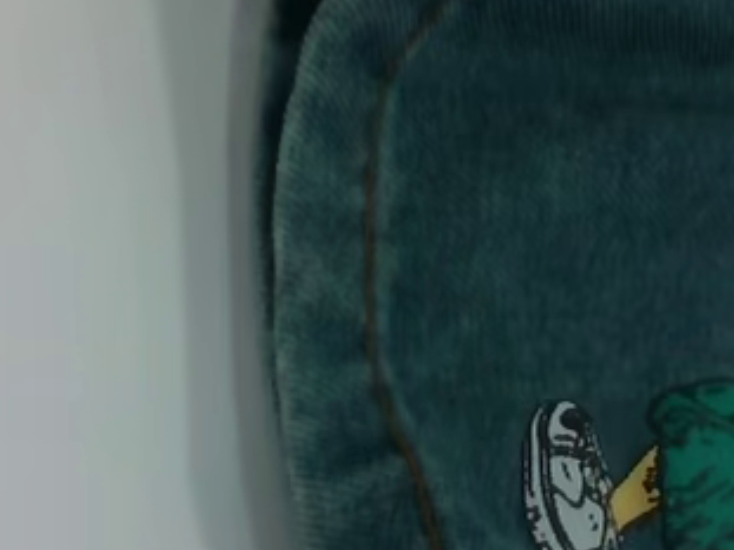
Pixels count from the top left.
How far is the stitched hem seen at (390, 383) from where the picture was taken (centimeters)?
18.5
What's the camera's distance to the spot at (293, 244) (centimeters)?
17.6
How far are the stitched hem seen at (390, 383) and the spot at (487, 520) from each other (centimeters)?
2.3
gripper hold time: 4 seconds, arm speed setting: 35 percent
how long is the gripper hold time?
4 seconds
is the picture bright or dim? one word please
dim
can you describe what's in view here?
a piece of dark blue-green denim with a curved, brown-stitched edge fills most of the view. near the bottom right there's part of a printed cartoon figure with a shoe, a bit of yellow leg and something green. a plain pale grey surface is on the left.
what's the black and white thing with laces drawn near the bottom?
a cartoon-style sneaker
